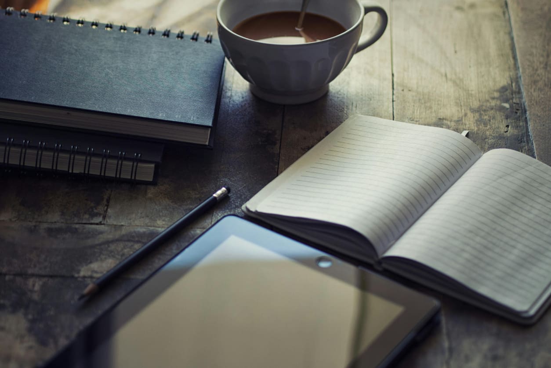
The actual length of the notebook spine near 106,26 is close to 19.4 cm.
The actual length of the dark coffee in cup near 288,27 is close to 9.9 cm.
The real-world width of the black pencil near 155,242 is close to 0.6 cm.
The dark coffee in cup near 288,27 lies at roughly 73.7 cm from the camera.
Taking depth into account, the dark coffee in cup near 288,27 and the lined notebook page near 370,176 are 17.2 cm apart.
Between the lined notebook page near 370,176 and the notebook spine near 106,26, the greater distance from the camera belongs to the notebook spine.
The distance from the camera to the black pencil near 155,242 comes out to 61.5 cm.
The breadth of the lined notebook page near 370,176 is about 10.5 cm.
